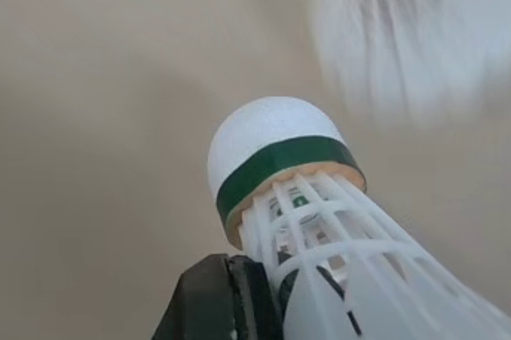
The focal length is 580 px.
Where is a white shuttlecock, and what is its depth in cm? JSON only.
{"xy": [302, 181], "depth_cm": 9.3}
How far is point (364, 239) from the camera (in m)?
0.08
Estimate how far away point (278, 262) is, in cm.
8.4
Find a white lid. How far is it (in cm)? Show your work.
Pixel: (272, 119)
Edge pixels: (208, 160), (322, 112)
Size in pixels = √((322 - 208)² + (160 - 112)²) = 124 px
Real size ≈ 2.3 cm
Depth = focal length · real size / size in pixels = 580 · 2.3 / 124 = 10.8 cm
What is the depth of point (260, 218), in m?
0.09
